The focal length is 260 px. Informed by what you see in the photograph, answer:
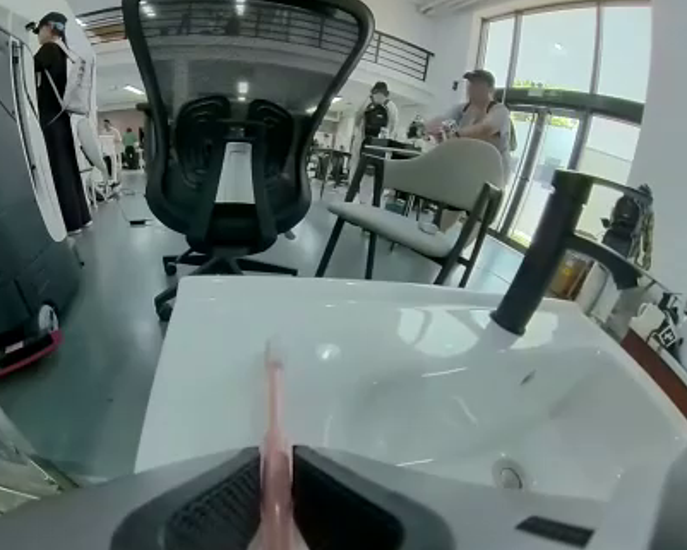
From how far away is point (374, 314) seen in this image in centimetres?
22.6

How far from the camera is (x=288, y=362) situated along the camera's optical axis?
15.7cm

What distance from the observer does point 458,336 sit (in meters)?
0.237

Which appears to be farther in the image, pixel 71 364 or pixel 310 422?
pixel 71 364

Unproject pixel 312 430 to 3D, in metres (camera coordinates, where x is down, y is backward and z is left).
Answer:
(0.088, -0.130, 0.014)

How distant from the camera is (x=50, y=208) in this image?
1.847 ft

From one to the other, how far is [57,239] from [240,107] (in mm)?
835

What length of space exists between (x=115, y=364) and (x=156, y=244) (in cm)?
102.4

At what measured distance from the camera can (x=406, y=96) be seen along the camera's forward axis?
16.408 ft

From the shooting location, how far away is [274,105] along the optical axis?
0.597 m

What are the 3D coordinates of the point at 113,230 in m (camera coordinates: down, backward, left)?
(-0.401, -1.412, 1.606)

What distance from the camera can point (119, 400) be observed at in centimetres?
44.6

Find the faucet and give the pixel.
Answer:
[531,254]

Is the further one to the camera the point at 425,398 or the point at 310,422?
the point at 425,398

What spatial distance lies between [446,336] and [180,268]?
122.9 centimetres

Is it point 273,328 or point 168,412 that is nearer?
point 168,412

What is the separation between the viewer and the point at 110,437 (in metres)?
0.358

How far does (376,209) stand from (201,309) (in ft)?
2.759
